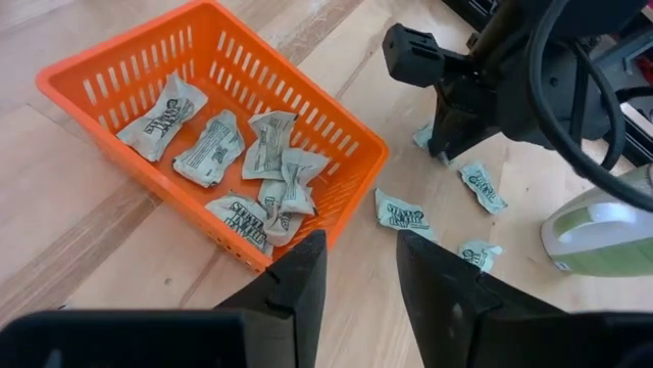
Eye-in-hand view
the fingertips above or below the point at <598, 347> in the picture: above
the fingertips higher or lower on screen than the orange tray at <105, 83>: lower
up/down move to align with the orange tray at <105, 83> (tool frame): up: 5 cm
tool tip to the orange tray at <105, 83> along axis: 8 cm
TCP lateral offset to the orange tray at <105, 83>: left: 13 cm
